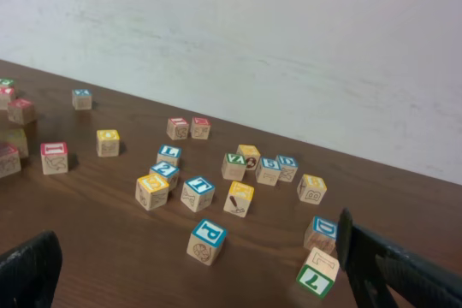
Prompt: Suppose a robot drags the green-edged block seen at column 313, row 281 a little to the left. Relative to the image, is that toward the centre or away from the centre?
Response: Toward the centre

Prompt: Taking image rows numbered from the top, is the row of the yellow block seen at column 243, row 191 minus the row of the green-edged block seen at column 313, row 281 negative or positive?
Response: Negative

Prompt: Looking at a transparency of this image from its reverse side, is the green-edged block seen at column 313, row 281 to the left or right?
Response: Left

